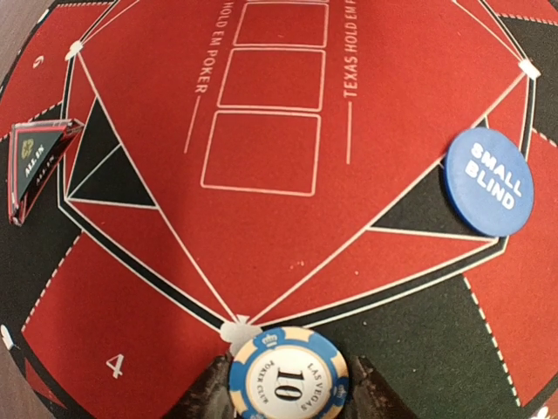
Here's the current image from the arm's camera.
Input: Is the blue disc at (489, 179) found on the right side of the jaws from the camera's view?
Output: yes
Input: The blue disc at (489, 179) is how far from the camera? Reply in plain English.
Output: The camera sees the blue disc at (489, 179) at a depth of 103 millimeters.
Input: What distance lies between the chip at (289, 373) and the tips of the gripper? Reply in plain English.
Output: The Euclidean distance from the gripper fingertips to the chip at (289, 373) is 7 millimeters.
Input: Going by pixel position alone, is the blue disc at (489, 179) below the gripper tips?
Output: No.
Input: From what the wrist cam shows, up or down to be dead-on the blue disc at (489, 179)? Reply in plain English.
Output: In this camera frame, the fingers aim at the blue disc at (489, 179) once they move up.
